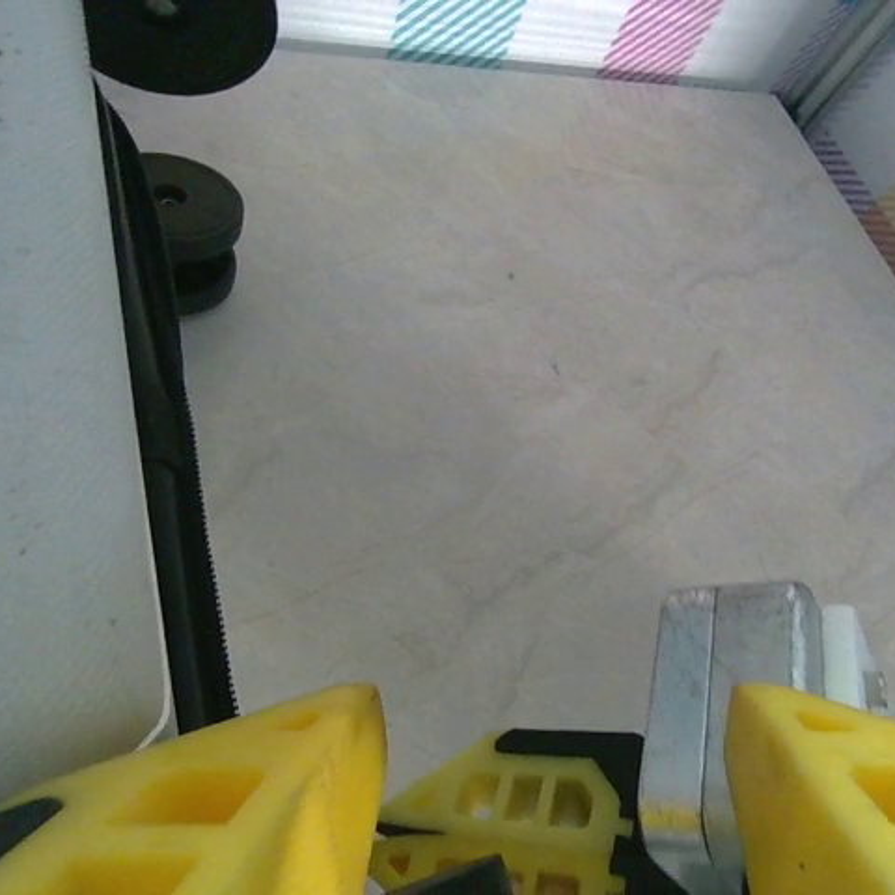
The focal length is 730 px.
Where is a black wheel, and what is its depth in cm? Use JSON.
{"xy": [200, 206], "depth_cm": 29.8}
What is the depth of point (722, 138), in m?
0.587
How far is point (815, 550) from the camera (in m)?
0.421
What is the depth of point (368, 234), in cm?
38.7
